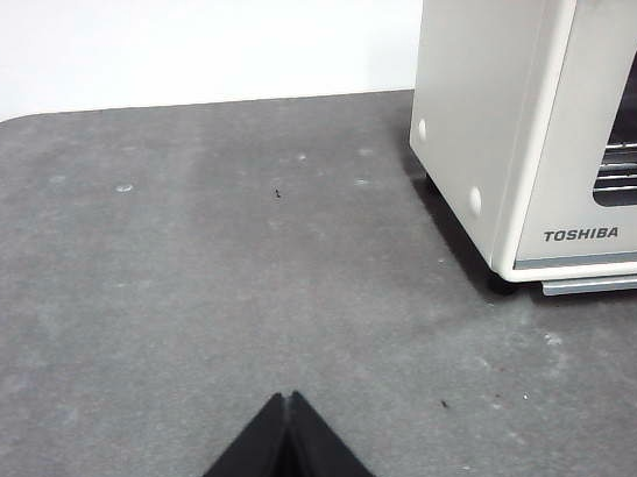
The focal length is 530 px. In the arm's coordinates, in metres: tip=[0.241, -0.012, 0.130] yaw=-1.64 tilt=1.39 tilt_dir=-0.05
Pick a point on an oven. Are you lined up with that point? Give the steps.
Oven: at (512, 128)
Spot straight below the gripper: below the image
Offset right in the image ≈ 0.114 m
Offset up in the image ≈ 0.181 m
Image right, in the arm's axes = (cos(yaw), sin(yaw)) = (cos(-1.64), sin(-1.64)) = (-0.069, -0.998)
Image up, in the arm's axes = (-sin(yaw), cos(yaw)) = (0.998, -0.069)
Move = offset right × image right + offset up × image up = 0.114 × (-0.069, -0.998) + 0.181 × (0.998, -0.069) = (0.173, -0.126) m
Goal = tip + move = (0.241, -0.012) + (0.173, -0.126) = (0.414, -0.138) m
Length of the move = √(0.173² + (-0.126)²) = 0.214 m
Lined up (within 0.02 m)? 0.214 ≥ 0.02, so no
